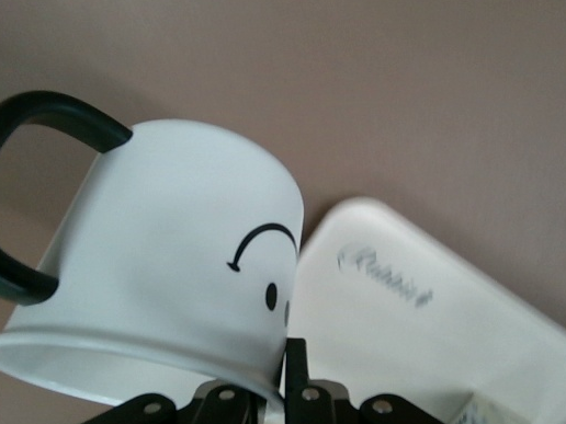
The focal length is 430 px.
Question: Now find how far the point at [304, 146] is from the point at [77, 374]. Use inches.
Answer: ~8.7 inches

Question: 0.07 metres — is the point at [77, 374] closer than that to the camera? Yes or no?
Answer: No

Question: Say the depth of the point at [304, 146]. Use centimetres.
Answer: ~32.9 centimetres

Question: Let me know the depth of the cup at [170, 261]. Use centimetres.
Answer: ~12.3 centimetres

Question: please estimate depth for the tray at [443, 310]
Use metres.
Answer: ~0.353 metres

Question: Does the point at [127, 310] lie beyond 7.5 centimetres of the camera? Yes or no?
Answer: Yes

